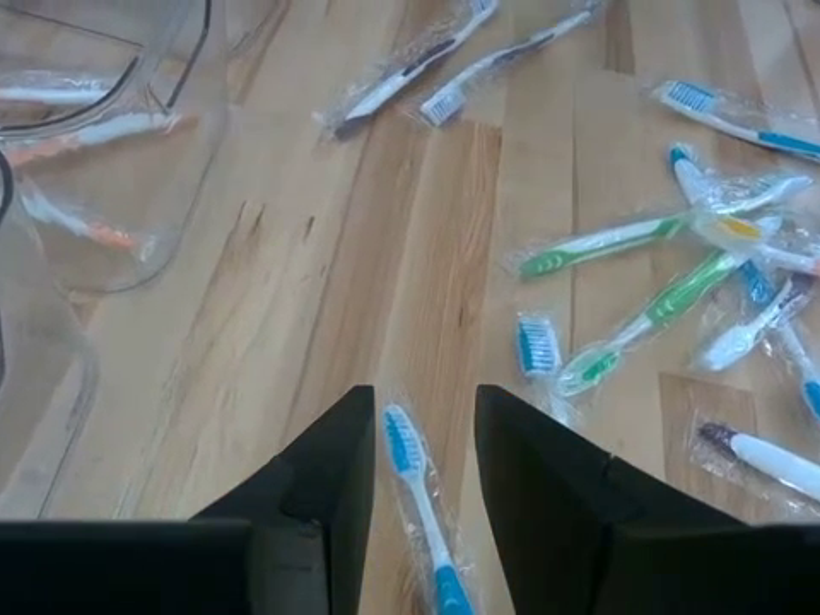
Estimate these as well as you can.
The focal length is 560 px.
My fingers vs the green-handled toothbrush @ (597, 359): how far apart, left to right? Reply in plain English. The side offset from the fingertips to the green-handled toothbrush @ (597, 359) works out to 8.3cm right.
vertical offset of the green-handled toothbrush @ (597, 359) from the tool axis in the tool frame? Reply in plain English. In the end effector's frame, the vertical correction needed to align with the green-handled toothbrush @ (597, 359) is 4.7cm down.
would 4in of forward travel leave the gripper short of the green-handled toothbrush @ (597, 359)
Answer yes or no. yes
